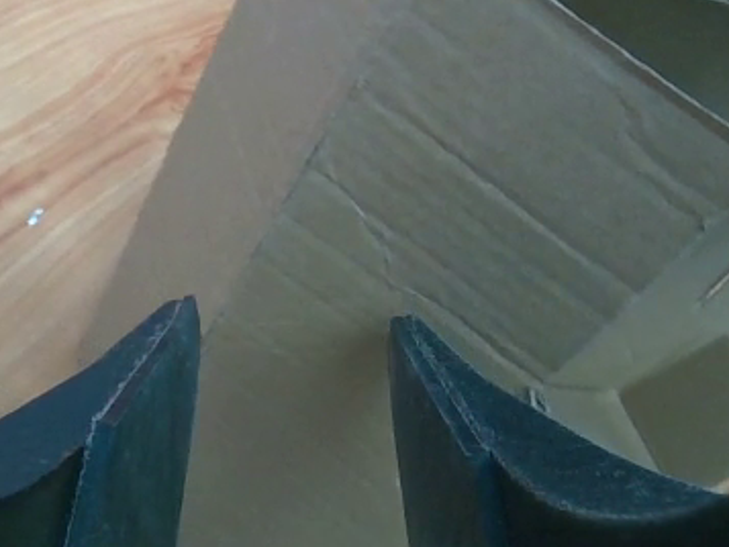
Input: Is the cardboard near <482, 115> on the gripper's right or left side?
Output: right
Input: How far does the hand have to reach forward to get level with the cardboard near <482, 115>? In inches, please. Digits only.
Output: 0.6
